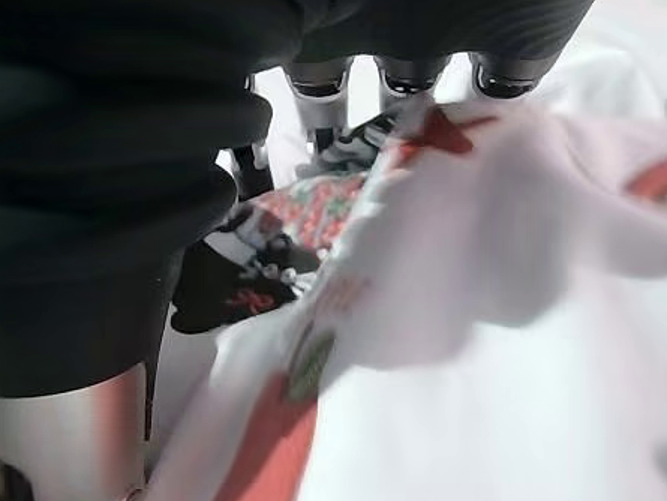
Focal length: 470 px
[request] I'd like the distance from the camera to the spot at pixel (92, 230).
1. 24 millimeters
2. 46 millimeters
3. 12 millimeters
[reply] 2
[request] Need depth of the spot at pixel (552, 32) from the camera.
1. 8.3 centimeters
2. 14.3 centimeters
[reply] 1
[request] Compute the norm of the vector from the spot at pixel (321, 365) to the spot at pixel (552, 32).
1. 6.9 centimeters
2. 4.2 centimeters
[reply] 1
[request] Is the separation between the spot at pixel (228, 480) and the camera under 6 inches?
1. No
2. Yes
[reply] 2
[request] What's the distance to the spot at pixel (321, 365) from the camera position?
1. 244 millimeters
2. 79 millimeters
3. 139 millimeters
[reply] 2
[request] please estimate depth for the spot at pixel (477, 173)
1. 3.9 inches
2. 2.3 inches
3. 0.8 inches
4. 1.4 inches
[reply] 1
